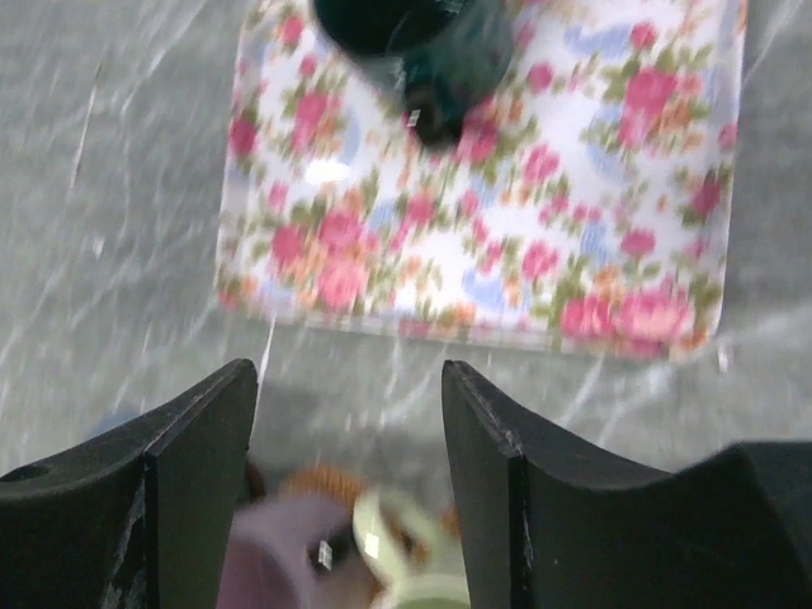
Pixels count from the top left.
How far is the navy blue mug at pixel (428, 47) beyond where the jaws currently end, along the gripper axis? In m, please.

0.163

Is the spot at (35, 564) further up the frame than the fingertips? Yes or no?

No.

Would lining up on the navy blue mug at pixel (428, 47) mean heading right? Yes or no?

Yes.

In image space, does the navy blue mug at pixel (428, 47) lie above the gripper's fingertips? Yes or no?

Yes.

